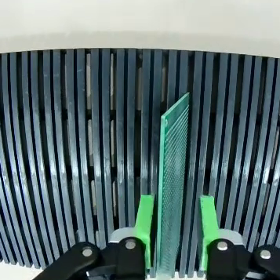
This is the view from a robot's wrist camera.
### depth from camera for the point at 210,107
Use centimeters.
16.9 centimeters

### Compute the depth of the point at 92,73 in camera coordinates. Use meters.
0.167 meters

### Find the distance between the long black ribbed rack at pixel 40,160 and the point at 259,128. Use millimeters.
150 millimeters

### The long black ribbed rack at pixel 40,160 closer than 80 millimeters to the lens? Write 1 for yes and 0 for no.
0

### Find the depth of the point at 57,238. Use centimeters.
21.0 centimeters

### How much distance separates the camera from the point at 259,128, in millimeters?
174 millimeters

